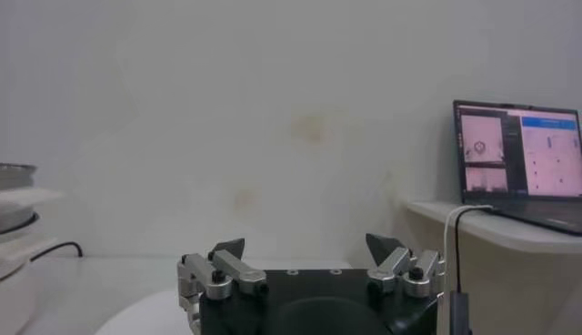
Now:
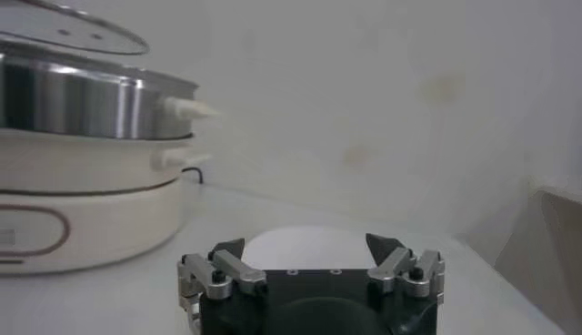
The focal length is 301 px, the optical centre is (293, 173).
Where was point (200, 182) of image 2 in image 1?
[79, 255]
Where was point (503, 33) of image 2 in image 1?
[345, 79]
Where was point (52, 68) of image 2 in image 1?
out of view
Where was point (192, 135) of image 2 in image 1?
[35, 218]
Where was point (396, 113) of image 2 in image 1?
[269, 157]
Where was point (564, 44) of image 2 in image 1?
[392, 85]
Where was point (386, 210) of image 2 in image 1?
[277, 248]
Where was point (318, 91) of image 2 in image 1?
[192, 145]
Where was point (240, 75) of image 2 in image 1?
[109, 138]
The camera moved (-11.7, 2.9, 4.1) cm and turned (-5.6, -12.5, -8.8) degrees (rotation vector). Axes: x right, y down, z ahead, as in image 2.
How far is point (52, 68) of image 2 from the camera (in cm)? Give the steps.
Match in image 1: out of view, so can't triangulate
Depth by eye ≈ 26.2 cm
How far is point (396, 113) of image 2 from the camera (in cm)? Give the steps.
Match in image 1: (269, 157)
Lens distortion: small
Without the rotation = (269, 157) rotated by (5.6, 12.5, 8.8) degrees = (340, 129)
Parallax in x = 340 − 396 = -56 px
Pixels from centre = 340 − 293 = 47 px
Depth = (focal length × move right − pixels from centre × move ahead) ÷ parallax = (301 × (-11.7) − 47 × 4.1) ÷ (-56) = (-3521.7 − 192.7) ÷ (-56) = -3714.4 ÷ (-56) = 66.3 cm
